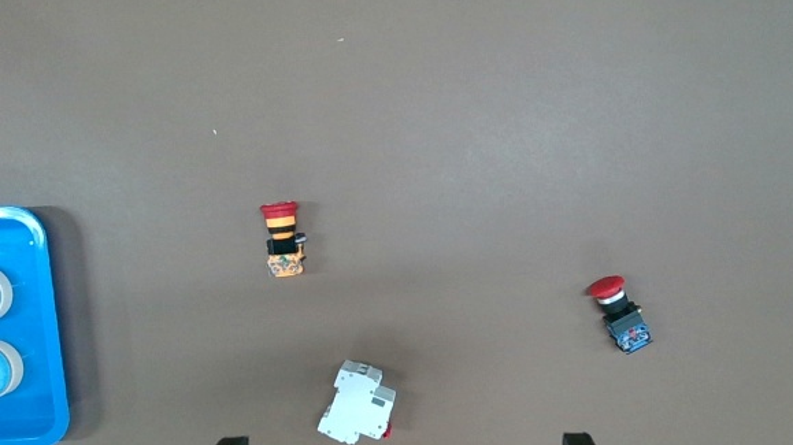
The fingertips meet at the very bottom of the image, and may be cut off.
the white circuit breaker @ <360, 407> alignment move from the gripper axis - Left by 2.8 in; down by 5.9 in
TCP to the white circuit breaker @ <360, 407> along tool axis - 15.1 in
